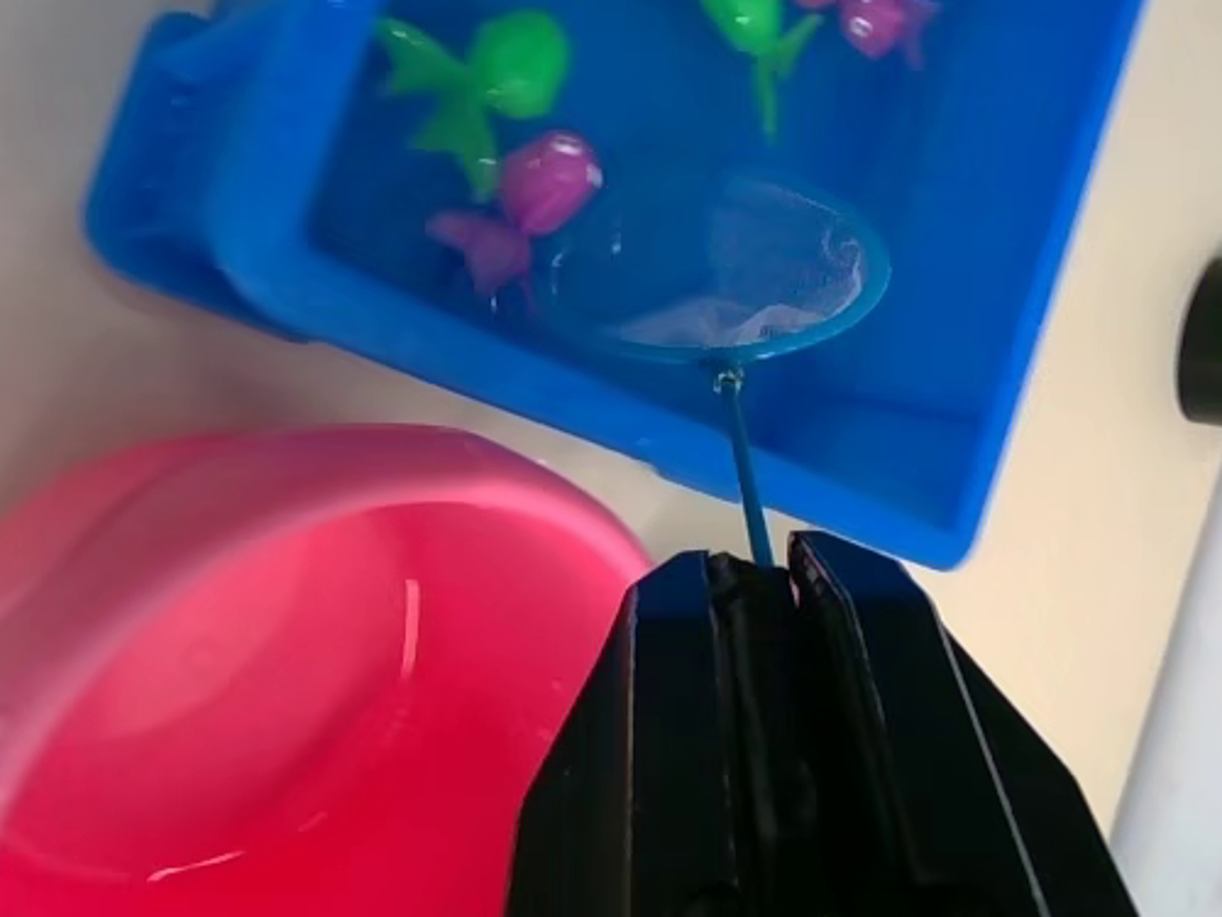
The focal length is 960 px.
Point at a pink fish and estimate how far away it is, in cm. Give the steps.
Pixel: (548, 177)
Opposite edges: (465, 258), (593, 152)
Size in pixels = √((593 − 465)² + (258 − 152)²) = 166 px
Physical size ≈ 3.3 cm
Depth = focal length × physical size / size in pixels = 960 × 3.3 / 166 = 19.1 cm
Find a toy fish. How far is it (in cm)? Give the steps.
Pixel: (512, 74)
Opposite edges: (472, 40), (481, 199)
Size in pixels = √((481 − 472)² + (199 − 40)²) = 159 px
Physical size ≈ 2.9 cm
Depth = focal length × physical size / size in pixels = 960 × 2.9 / 159 = 17.5 cm
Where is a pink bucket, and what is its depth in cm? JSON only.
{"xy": [250, 683], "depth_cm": 17.6}
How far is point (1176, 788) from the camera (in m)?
0.591
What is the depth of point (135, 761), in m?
0.164
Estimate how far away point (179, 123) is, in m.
0.144
